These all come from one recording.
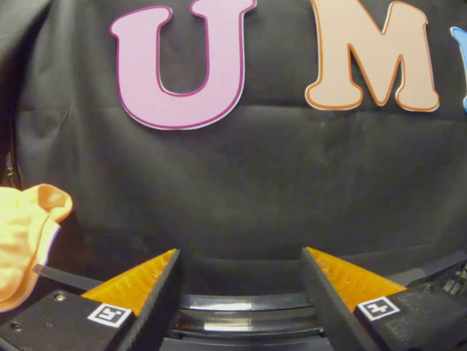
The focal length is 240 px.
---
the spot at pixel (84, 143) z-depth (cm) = 43.1
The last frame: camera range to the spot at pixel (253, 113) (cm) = 39.4
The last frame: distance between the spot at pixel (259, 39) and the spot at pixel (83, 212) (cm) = 56.0
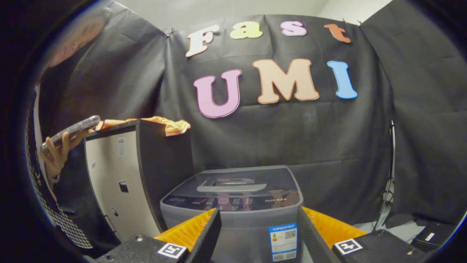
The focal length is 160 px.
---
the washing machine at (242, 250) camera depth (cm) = 32.9
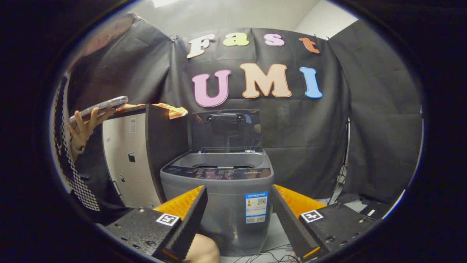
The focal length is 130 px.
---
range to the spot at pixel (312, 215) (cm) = 5.8
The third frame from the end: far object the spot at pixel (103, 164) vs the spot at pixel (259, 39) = spot at pixel (103, 164)
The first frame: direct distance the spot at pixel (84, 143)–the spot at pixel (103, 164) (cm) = 6.8
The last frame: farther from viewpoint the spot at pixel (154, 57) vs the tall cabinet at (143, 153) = spot at pixel (154, 57)
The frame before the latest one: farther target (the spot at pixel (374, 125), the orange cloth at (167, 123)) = spot at pixel (374, 125)
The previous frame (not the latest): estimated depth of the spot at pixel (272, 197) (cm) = 40.7
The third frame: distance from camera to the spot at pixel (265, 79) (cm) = 84.0
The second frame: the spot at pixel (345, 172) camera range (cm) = 76.8
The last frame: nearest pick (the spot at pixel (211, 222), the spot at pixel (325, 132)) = spot at pixel (211, 222)
